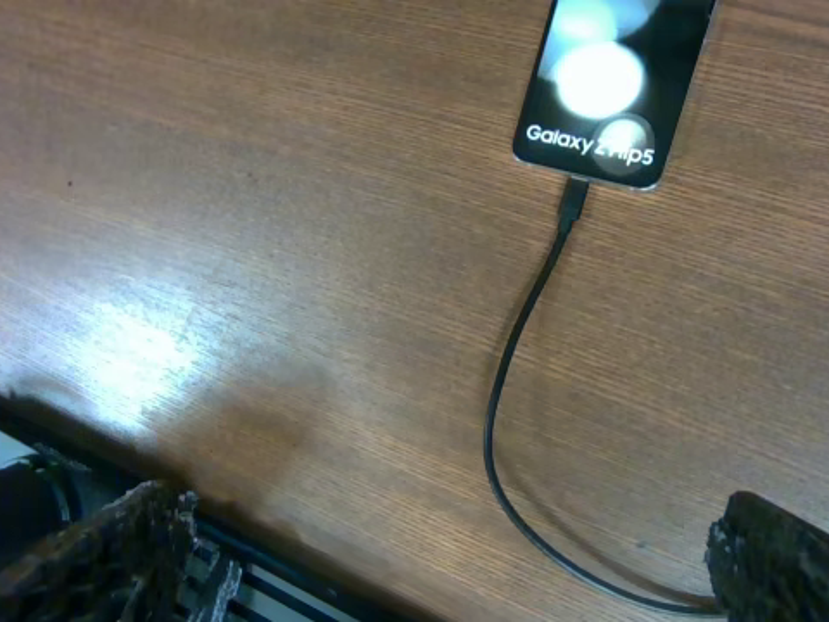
What is the forward (approach-axis) distance from the jaw tips to the phone (m)? No need to be exact. 0.21m forward.
On the wrist camera, does the arm need to shift up or down to be pointed dead at the phone? That's a move up.
Work out how far left or right the phone is from the claw. Give it in m. No need to be exact. Looks like 0.07m to the right.
